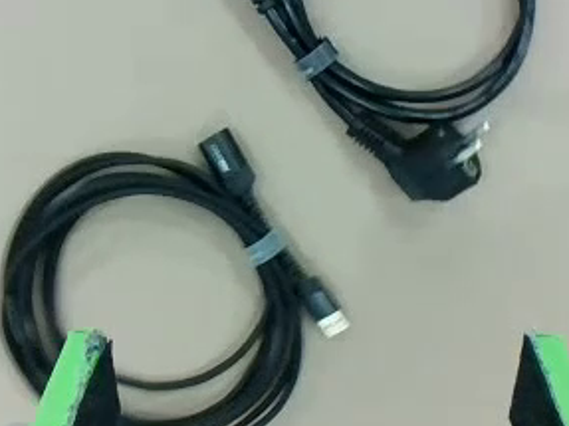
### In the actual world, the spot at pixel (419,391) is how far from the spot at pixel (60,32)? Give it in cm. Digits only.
27.3

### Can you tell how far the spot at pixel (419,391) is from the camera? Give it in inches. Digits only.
15.4

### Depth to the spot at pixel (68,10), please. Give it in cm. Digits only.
34.4

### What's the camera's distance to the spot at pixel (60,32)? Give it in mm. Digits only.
344

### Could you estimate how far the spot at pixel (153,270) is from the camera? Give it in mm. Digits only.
363

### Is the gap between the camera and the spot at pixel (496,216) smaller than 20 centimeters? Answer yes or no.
No

